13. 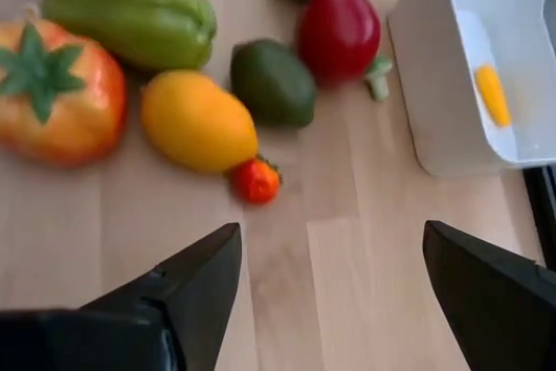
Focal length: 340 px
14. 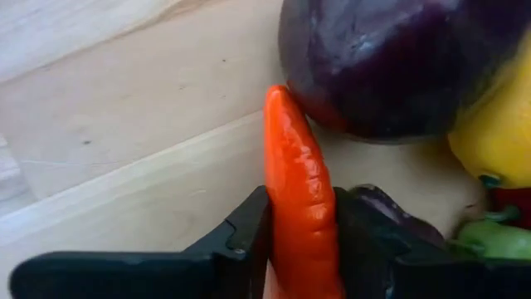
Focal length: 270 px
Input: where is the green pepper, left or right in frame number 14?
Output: right
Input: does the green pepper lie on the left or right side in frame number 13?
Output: left
